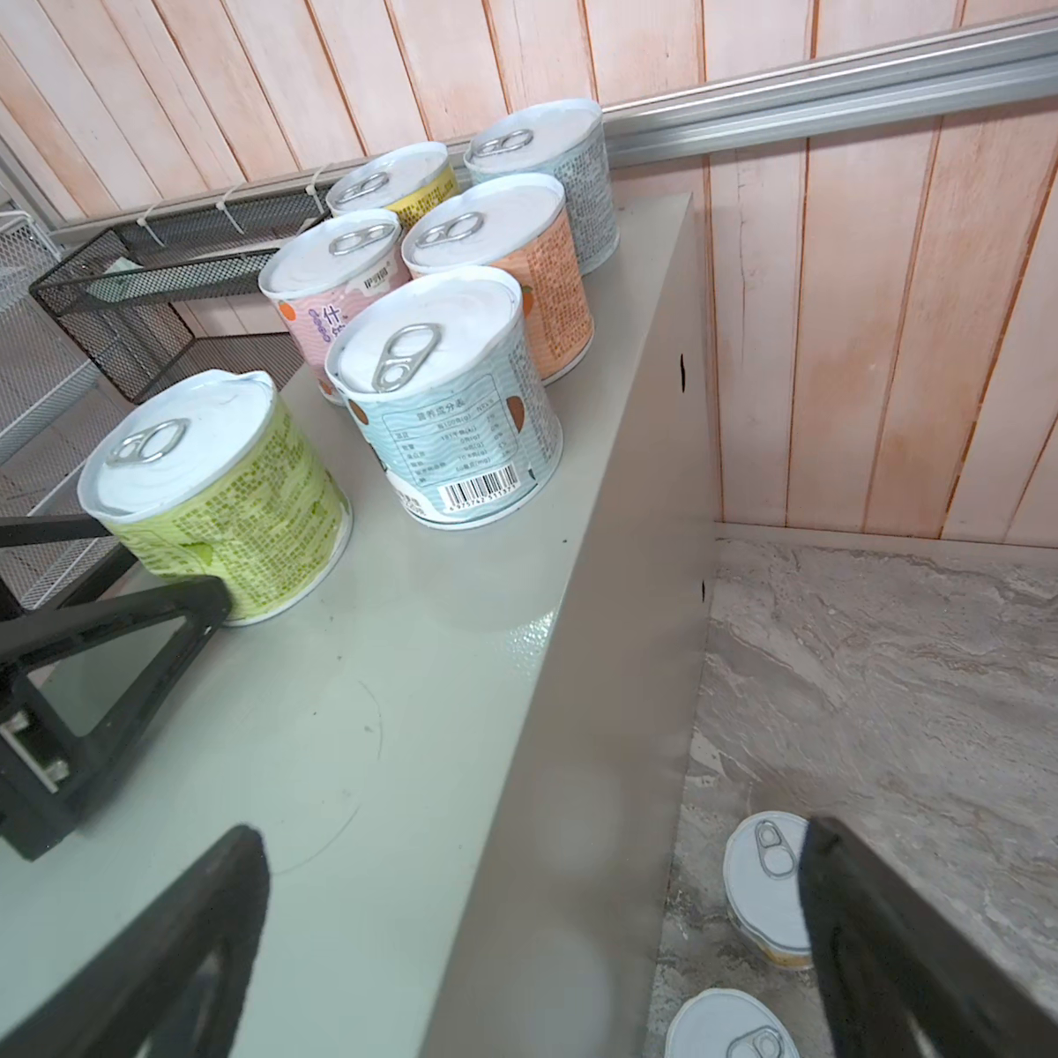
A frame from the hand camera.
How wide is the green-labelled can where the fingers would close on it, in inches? 3.8
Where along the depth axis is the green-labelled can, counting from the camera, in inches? 7.8
